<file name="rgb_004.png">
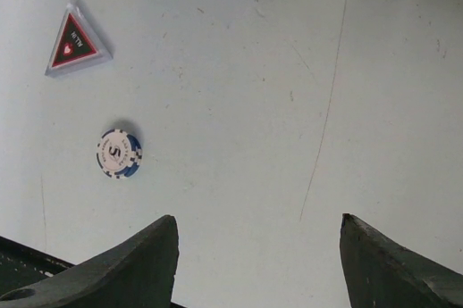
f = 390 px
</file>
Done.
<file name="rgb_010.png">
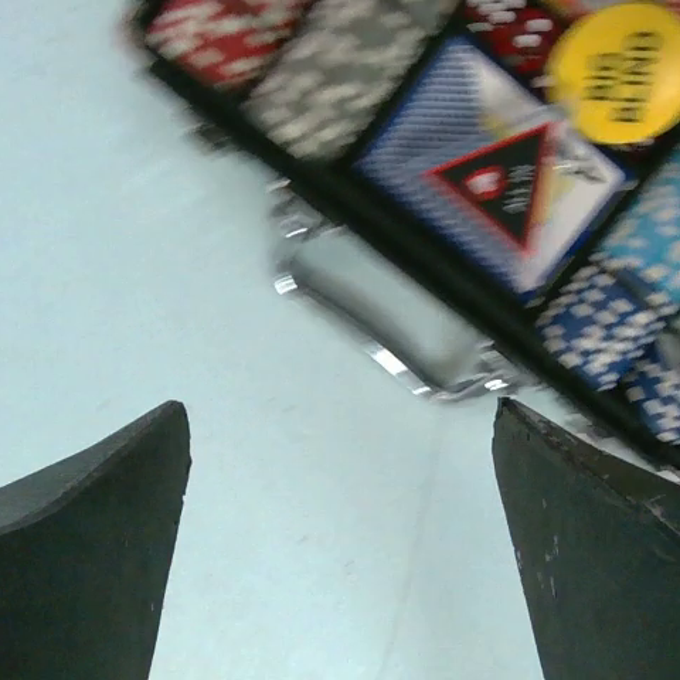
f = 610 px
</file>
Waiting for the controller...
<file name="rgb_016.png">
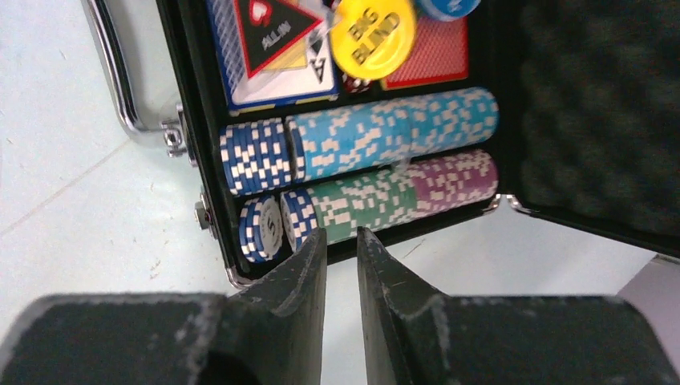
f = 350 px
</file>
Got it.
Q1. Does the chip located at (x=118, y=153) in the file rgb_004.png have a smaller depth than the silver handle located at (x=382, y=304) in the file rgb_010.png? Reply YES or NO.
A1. NO.

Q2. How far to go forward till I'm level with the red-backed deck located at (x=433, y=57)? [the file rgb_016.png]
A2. Approx. 13 centimetres.

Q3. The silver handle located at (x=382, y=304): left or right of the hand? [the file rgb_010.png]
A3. Right.

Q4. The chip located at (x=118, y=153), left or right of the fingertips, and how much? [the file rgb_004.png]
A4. Left by 12 centimetres.

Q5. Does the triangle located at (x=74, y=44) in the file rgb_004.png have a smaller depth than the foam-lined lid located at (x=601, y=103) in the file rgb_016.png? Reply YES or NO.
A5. NO.

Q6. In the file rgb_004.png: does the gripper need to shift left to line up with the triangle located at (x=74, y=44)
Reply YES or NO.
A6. YES.

